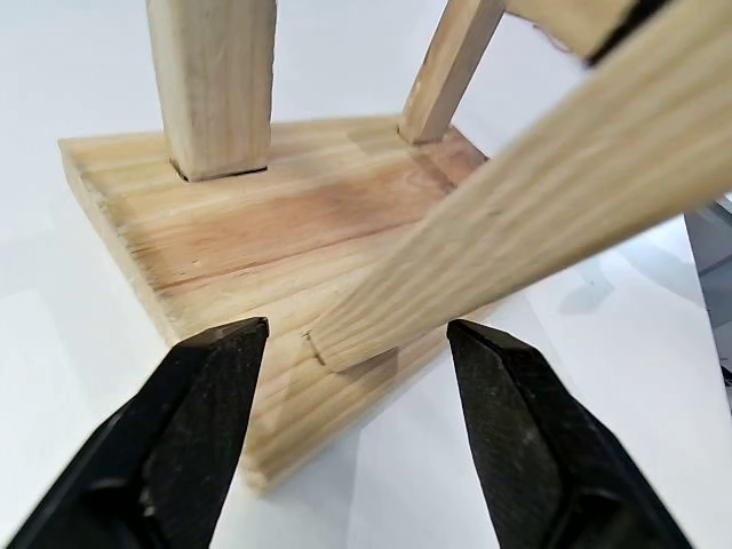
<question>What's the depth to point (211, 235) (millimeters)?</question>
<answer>It's about 127 mm away.</answer>
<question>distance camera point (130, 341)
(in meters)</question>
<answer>Its depth is about 0.126 m.</answer>
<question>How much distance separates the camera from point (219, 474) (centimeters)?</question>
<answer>Maybe 7.0 cm.</answer>
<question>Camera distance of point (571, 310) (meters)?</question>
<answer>Estimated at 0.249 m.</answer>
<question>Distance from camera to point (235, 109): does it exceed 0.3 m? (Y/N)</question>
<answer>N</answer>
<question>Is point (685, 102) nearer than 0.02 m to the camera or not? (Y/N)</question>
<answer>N</answer>
